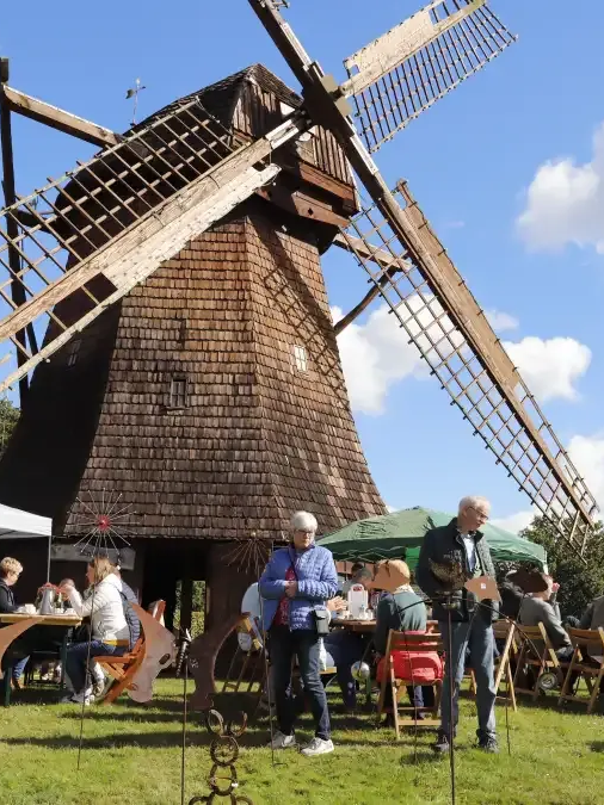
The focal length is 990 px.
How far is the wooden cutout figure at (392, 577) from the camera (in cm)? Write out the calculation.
Edge pixels: (370, 582), (410, 582)
Physical size ≈ 28.8 cm
Size in pixels = 410 - 370 = 40 px
Depth = focal length × physical size / size in pixels = 990 × 28.8 / 40 = 712.8 cm
